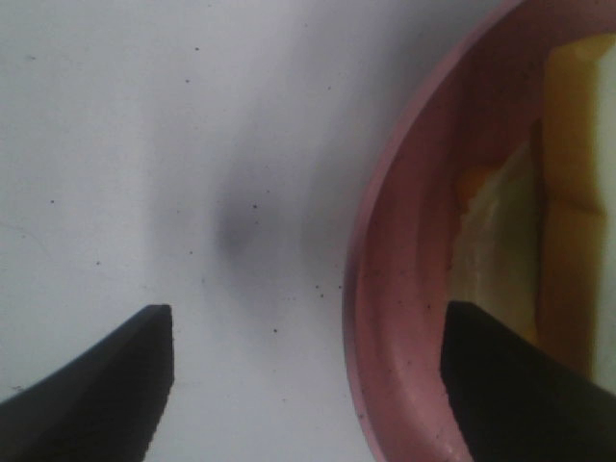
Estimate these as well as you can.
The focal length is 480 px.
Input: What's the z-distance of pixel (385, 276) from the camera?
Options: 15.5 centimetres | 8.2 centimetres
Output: 15.5 centimetres
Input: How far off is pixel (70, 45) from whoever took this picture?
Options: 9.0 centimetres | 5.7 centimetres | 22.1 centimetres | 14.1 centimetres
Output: 14.1 centimetres
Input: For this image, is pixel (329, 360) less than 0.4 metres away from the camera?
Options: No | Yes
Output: Yes
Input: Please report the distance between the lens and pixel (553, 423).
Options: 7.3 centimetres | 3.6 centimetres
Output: 7.3 centimetres
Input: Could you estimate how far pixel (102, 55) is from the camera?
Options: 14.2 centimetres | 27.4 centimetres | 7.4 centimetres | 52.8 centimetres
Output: 14.2 centimetres
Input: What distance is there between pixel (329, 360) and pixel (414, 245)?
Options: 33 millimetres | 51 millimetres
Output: 51 millimetres
